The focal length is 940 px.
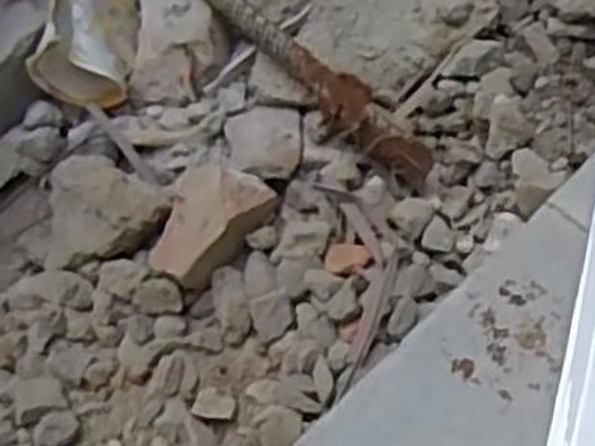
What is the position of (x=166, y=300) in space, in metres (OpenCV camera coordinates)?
(-0.075, 0.047, 0.558)

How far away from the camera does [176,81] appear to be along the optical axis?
64.1cm

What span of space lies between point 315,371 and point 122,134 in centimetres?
21.6

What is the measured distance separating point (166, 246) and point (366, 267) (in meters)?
0.118

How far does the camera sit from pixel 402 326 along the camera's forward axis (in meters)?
0.520

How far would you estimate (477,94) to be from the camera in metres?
0.577

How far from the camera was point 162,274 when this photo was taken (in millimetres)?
558

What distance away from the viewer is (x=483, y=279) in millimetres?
462

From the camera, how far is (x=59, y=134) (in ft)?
2.098

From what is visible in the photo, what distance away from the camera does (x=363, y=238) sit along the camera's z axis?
550 mm

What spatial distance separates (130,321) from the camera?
577 mm

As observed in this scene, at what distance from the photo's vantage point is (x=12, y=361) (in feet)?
1.907

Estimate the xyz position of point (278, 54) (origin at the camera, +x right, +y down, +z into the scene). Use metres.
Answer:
(-0.010, -0.106, 0.608)

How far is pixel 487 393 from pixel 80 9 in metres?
0.369

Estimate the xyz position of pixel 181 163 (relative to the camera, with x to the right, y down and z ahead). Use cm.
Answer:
(-7.4, -3.7, 62.7)
